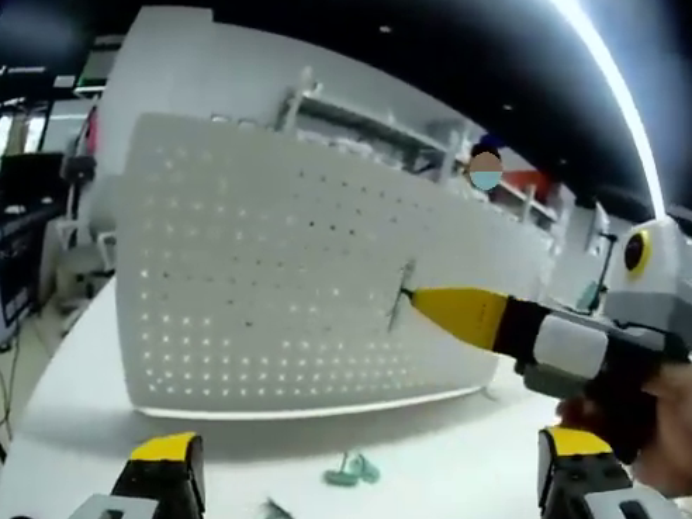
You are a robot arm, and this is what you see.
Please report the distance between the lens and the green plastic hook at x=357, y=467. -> approximately 323 mm
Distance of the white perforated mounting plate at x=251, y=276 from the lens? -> approximately 323 mm
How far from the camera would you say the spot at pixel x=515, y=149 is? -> approximately 3599 mm
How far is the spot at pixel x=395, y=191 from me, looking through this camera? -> approximately 364 mm
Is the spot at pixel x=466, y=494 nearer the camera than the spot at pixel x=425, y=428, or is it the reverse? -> the spot at pixel x=466, y=494
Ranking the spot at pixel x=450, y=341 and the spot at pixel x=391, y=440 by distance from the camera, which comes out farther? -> the spot at pixel x=450, y=341
